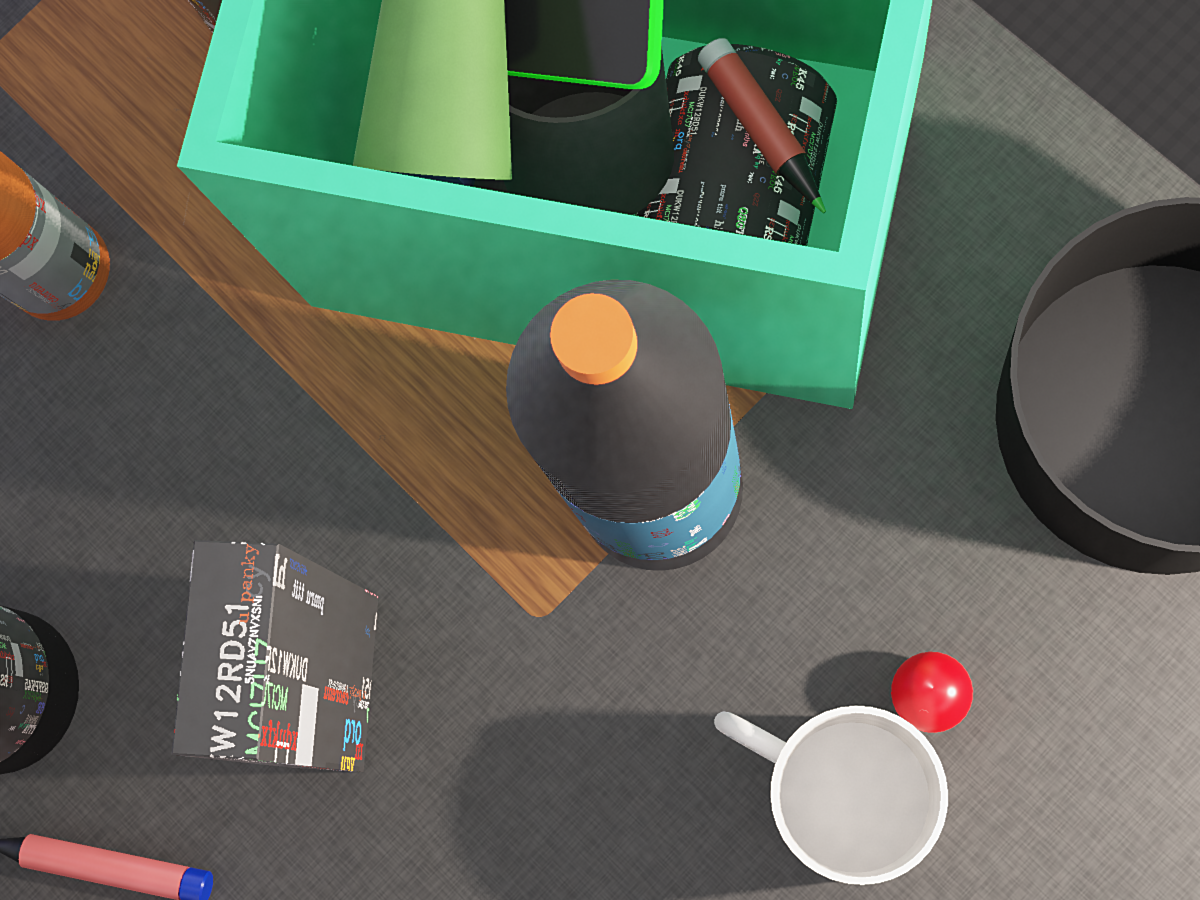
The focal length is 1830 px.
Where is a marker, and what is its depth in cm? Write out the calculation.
Position in the image: (759, 118)
Edges: (708, 44), (824, 212)
Apparent size = sqrt((824 - 708)^2 + (212 - 44)^2) = 204 px
True size ≈ 10.2 cm
Distance = focal length * true size / apparent size = 1830 * 10.2 / 204 = 91.5 cm
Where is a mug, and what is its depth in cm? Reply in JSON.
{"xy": [852, 791], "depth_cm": 91.6}
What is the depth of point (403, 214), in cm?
78.5
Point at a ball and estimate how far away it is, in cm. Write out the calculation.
Position in the image: (932, 692)
Edges: (903, 663), (960, 720)
Apparent size = sqrt((960 - 903)^2 + (720 - 663)^2) = 81 px
True size ≈ 3.9 cm
Distance = focal length * true size / apparent size = 1830 * 3.9 / 81 = 88.1 cm
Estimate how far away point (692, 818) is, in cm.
92.6
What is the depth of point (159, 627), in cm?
97.7
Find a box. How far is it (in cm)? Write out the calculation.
Position in the image: (274, 660)
Edges: (267, 764), (289, 549)
Apparent size = sqrt((289 - 267)^2 + (764 - 549)^2) = 216 px
True size ≈ 9.3 cm
Distance = focal length * true size / apparent size = 1830 * 9.3 / 216 = 78.8 cm
